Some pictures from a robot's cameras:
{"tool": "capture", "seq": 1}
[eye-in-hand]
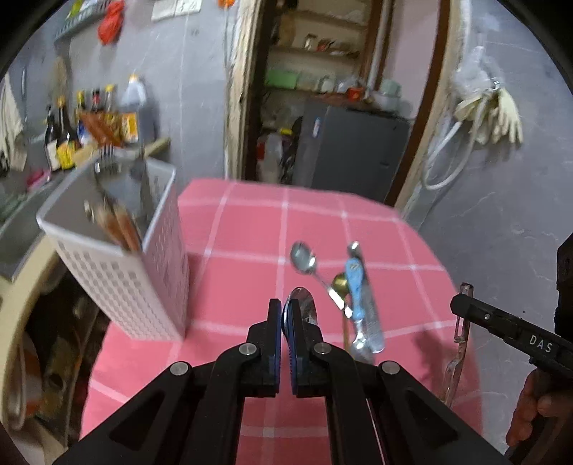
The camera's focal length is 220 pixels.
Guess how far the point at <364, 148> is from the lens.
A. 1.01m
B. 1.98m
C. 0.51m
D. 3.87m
A
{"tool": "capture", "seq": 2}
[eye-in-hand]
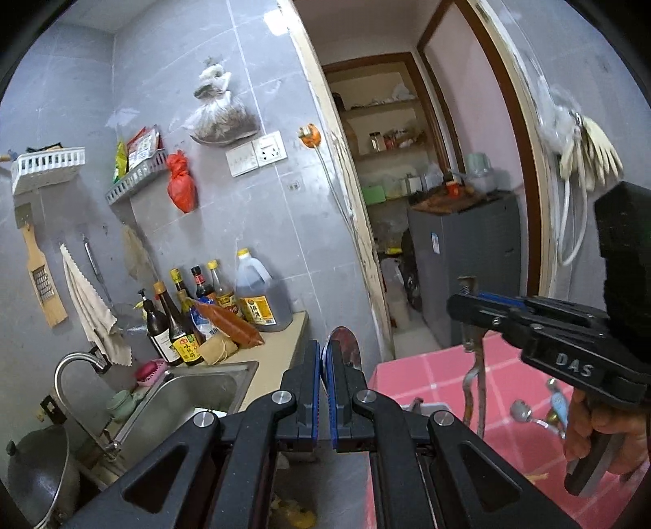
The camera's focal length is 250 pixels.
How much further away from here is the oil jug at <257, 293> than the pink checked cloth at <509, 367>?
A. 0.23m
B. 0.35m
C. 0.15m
B
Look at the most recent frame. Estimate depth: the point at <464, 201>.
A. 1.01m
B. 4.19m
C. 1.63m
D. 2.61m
A
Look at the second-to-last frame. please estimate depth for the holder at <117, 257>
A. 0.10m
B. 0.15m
A
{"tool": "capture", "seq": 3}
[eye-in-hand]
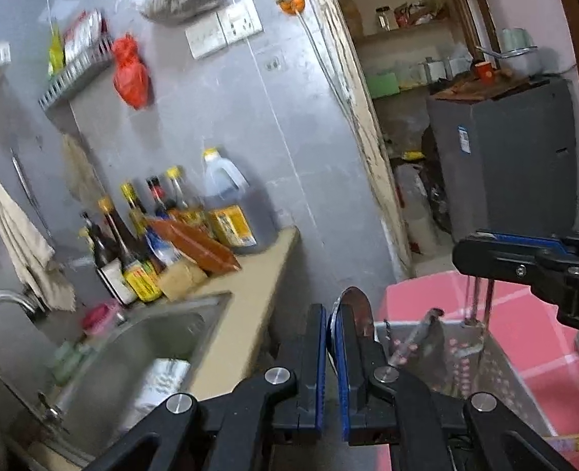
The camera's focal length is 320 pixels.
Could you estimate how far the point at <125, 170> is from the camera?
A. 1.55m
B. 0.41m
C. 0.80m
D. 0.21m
C
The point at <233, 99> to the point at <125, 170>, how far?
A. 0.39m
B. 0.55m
A
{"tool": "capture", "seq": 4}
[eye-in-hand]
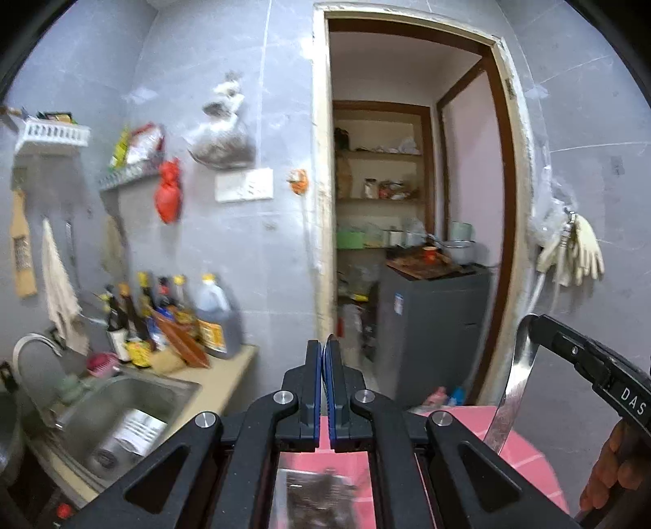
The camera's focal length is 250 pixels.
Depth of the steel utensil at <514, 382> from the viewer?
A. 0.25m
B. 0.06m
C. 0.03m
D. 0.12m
D
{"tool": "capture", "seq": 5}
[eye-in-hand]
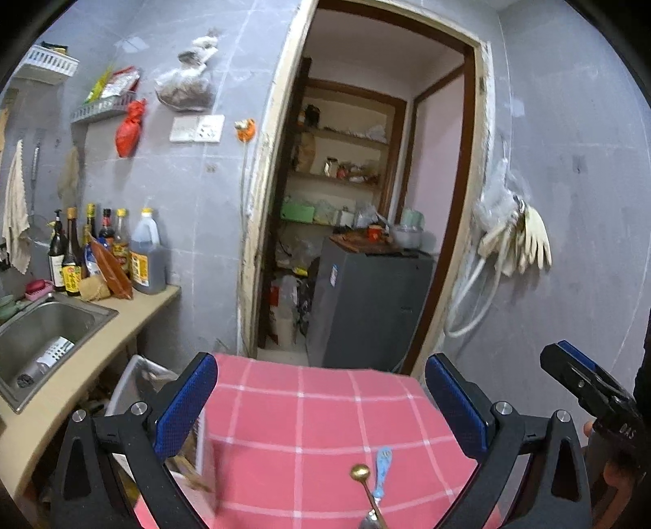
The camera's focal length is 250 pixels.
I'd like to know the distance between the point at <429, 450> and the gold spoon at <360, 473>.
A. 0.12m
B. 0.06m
A
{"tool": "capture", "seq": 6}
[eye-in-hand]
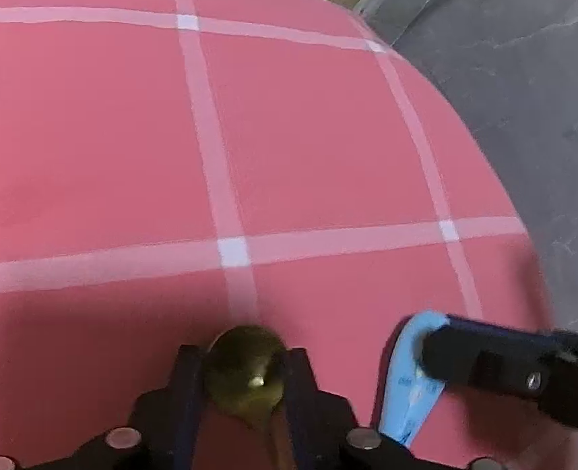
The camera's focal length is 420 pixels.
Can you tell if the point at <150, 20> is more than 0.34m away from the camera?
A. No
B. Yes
A
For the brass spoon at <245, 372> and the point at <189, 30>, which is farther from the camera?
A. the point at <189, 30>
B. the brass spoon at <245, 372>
A
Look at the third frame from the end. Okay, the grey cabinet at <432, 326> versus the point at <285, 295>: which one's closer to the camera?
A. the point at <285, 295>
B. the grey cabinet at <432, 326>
A
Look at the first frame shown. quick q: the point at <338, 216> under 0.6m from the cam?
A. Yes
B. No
A
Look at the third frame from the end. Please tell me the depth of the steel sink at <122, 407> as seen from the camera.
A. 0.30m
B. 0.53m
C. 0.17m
B
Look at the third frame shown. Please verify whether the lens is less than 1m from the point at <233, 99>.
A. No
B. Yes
B
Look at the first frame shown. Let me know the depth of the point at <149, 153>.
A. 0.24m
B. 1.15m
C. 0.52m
C
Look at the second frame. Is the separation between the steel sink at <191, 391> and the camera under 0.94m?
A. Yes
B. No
A
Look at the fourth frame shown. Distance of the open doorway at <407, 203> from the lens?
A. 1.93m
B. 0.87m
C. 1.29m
A
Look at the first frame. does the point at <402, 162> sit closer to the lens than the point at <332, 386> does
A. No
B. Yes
A
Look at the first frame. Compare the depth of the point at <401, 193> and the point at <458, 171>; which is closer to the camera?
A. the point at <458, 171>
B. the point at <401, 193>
A
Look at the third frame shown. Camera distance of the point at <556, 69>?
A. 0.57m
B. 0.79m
B
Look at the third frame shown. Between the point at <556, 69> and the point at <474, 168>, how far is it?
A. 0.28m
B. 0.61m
B
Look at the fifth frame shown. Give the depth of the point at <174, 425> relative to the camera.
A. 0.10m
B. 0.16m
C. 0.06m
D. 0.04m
C
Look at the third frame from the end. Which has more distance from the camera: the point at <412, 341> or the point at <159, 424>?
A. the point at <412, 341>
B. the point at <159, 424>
A
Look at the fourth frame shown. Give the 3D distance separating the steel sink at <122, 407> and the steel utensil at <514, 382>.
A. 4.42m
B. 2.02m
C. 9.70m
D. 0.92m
D
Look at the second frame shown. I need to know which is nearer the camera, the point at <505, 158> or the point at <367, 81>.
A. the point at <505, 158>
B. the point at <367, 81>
A
